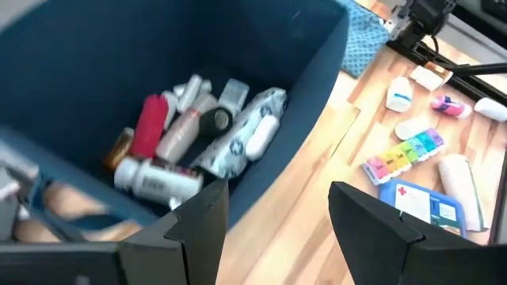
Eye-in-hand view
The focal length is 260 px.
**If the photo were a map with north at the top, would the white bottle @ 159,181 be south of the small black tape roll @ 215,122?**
Yes.

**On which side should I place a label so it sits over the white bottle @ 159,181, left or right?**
Left.

